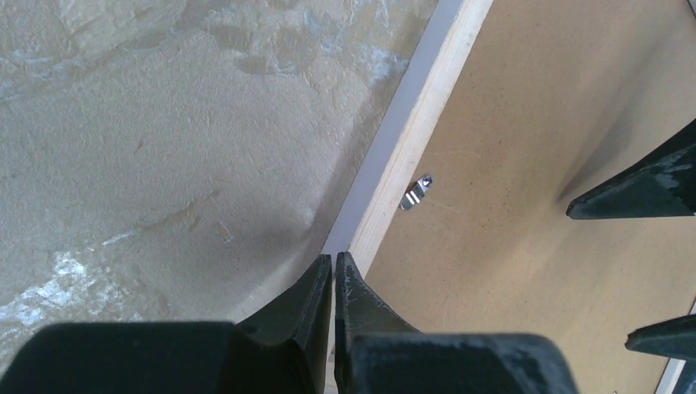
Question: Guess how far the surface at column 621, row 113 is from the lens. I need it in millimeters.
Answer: Close to 255 mm.

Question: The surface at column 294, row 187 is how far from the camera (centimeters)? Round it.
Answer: It's roughly 15 cm from the lens.

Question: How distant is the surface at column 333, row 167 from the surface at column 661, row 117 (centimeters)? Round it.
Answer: Just about 29 cm.

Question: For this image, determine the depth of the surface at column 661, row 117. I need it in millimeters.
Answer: That's 281 mm.

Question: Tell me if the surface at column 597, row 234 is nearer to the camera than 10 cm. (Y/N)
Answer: N

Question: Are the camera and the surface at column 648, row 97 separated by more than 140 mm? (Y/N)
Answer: Y

